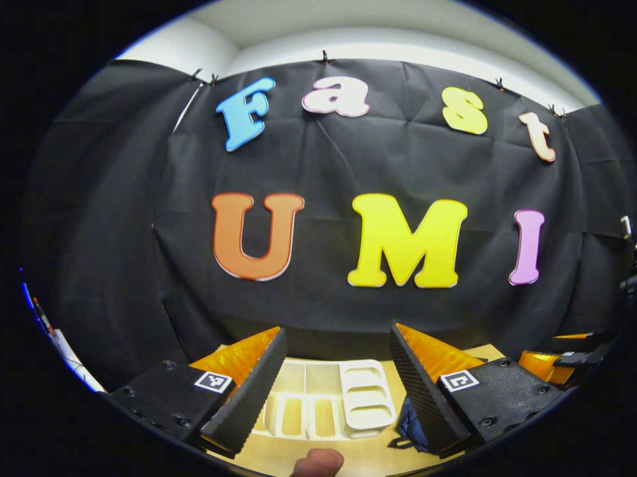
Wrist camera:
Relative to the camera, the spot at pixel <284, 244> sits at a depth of 0.57 meters.
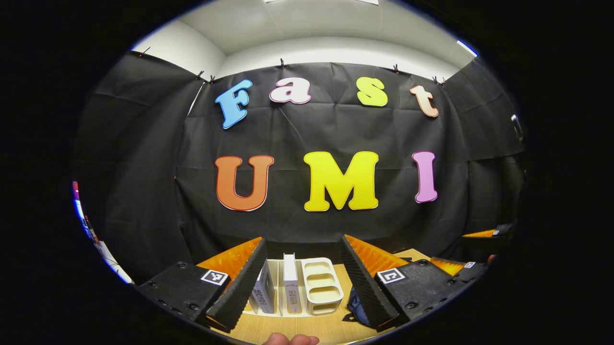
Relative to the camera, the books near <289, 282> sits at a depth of 0.24 meters.
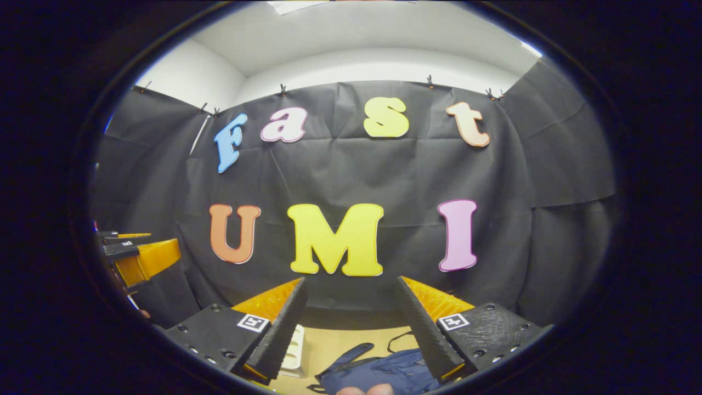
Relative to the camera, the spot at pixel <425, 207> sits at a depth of 0.60 meters.
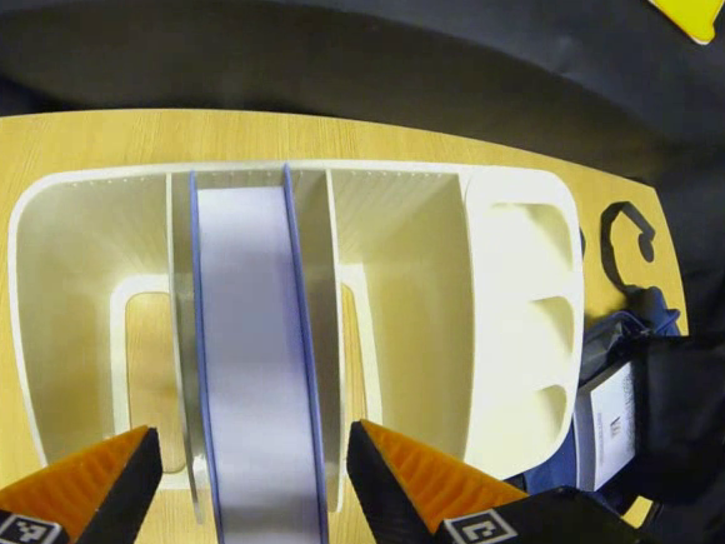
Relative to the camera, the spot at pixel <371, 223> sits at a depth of 0.24 meters.
